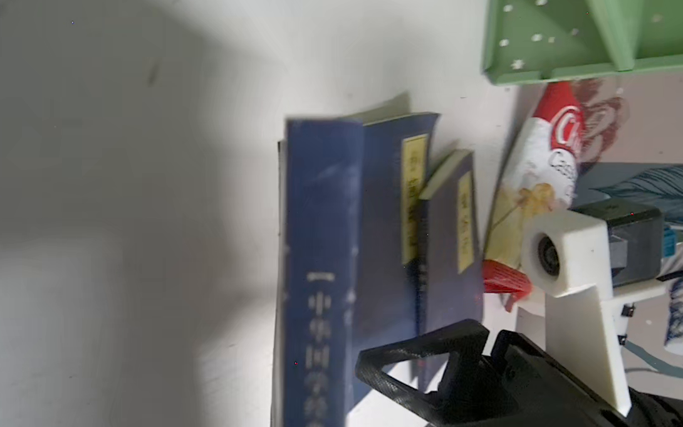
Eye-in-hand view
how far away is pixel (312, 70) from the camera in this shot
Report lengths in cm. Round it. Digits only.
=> 25
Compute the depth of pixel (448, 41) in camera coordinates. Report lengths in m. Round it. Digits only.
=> 0.39
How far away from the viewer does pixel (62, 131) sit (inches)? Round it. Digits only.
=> 5
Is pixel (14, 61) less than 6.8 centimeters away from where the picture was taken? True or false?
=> false
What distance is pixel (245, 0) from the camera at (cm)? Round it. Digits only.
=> 20
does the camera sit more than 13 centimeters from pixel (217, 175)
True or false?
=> true
